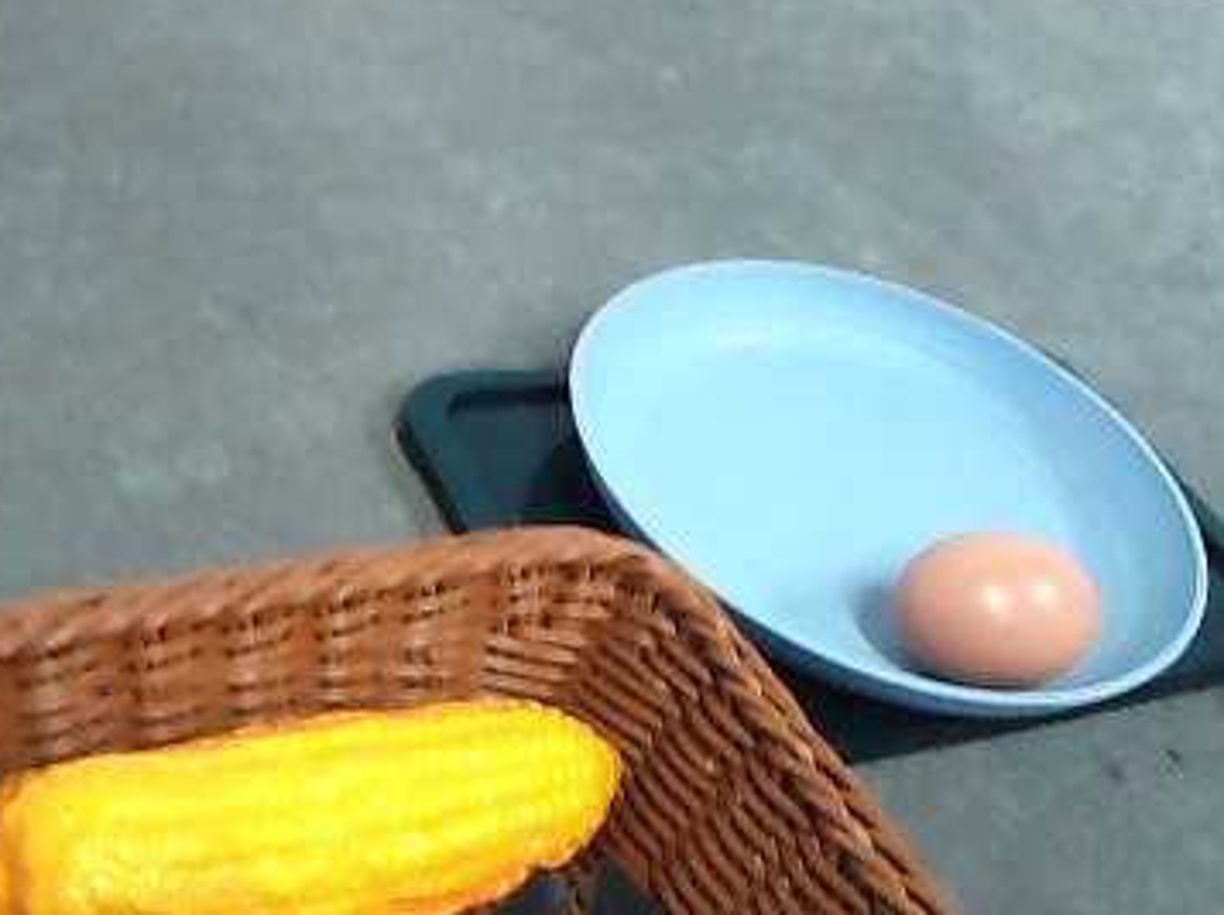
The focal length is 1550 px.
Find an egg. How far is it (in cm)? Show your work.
Position in the image: (999, 608)
Opposite edges: (896, 608), (1098, 608)
Size in pixels = 1098 − 896 = 202 px
Real size ≈ 5.6 cm
Distance from the camera = focal length × real size / size in pixels = 1550 × 5.6 / 202 = 43.0 cm
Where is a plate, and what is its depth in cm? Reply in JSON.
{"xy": [793, 426], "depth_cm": 52.5}
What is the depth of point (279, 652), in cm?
32.9
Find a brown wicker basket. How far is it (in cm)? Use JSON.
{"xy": [738, 820], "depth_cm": 33.3}
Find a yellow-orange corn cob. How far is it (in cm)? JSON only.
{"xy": [289, 841], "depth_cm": 28.6}
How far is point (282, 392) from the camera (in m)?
0.48
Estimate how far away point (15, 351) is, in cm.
46.0
